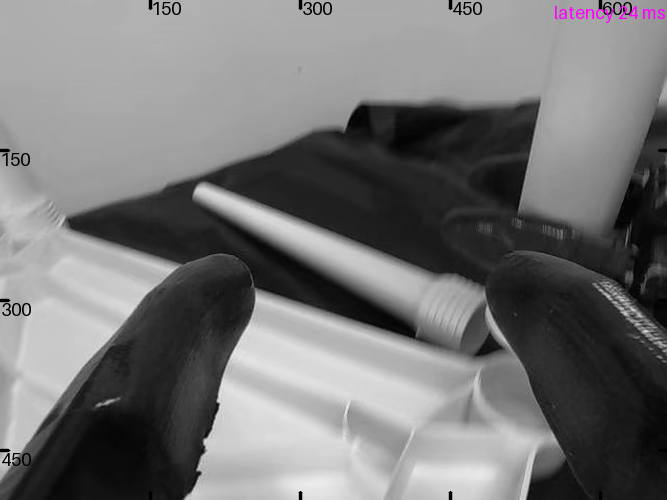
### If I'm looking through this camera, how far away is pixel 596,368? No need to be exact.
about 6 centimeters

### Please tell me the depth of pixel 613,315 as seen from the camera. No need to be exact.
about 6 centimeters

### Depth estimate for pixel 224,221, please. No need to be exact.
about 39 centimeters

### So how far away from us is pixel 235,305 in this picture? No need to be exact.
about 9 centimeters

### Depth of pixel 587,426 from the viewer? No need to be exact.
about 7 centimeters

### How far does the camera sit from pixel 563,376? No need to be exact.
about 7 centimeters

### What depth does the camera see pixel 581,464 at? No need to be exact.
about 7 centimeters

